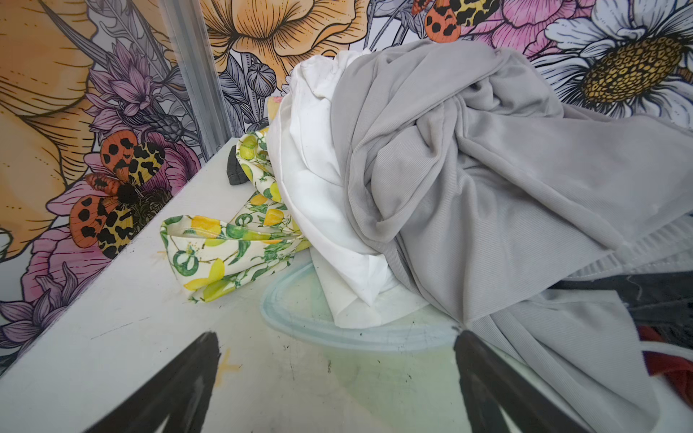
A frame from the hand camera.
the light grey garment @ (487, 179) offset from the fingertips along pointing direction (mm)	130
the lemon-print cloth @ (209, 258) offset from the fingertips along pointing direction (mm)	77
lateral and vertical gripper move to the light grey garment @ (487, 179) (mm)	right: 128, then up: 16
the lemon-print cloth @ (209, 258) lateral side relative to the gripper	left
